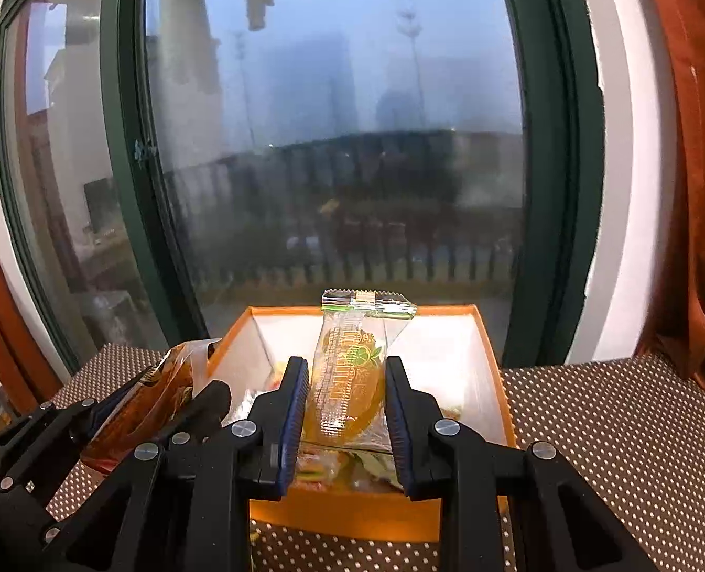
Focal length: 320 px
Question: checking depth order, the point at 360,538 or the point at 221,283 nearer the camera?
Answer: the point at 360,538

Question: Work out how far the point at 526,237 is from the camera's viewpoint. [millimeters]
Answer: 529 mm

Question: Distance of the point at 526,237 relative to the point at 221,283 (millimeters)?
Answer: 662 mm

